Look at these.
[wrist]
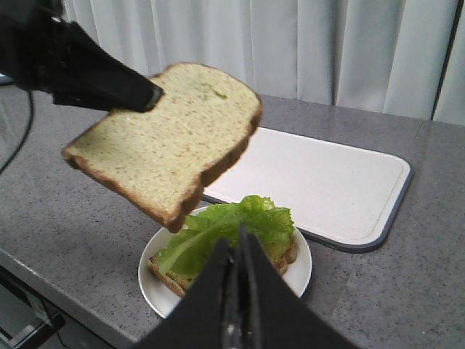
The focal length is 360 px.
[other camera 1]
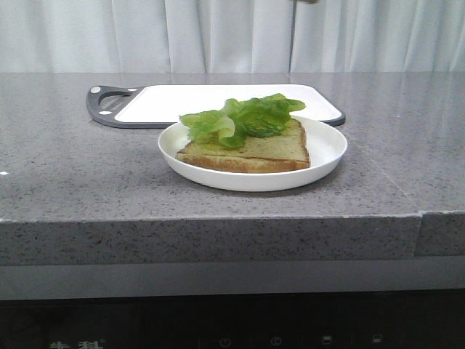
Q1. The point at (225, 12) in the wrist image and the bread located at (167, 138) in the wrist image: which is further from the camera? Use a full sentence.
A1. Comparing the bread located at (167, 138) in the wrist image and the point at (225, 12) in the wrist image, the more distant object is the point at (225, 12) in the wrist image.

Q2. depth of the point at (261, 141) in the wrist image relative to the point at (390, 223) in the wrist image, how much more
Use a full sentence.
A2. The extra depth of the point at (261, 141) in the wrist image over the point at (390, 223) in the wrist image is 21.4 cm.

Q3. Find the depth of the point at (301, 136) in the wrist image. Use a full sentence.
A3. Relative to the camera, the point at (301, 136) in the wrist image sits at a depth of 67.7 cm.

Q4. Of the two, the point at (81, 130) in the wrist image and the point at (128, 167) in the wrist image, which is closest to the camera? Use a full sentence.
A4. Of the point at (81, 130) in the wrist image and the point at (128, 167) in the wrist image, nearest the camera position is the point at (128, 167) in the wrist image.

